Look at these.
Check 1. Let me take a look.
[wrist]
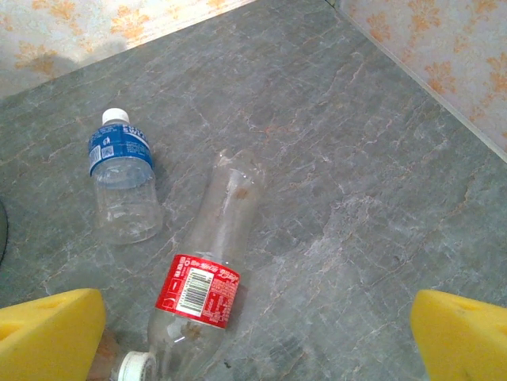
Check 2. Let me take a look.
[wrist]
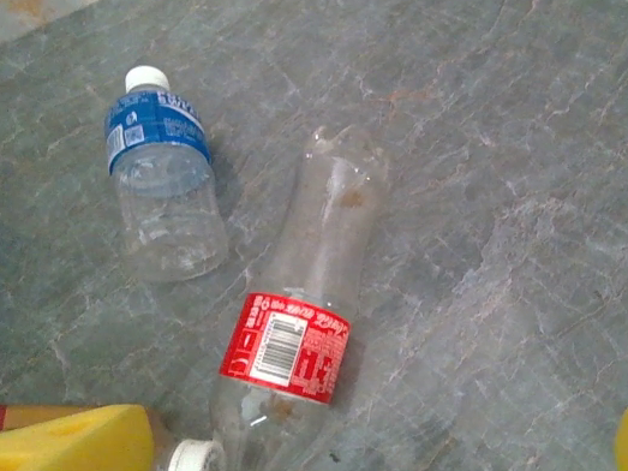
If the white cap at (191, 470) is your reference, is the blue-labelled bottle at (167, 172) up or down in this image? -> up
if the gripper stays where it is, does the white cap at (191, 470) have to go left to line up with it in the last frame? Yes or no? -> no
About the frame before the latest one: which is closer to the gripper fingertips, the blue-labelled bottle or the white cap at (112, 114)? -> the blue-labelled bottle
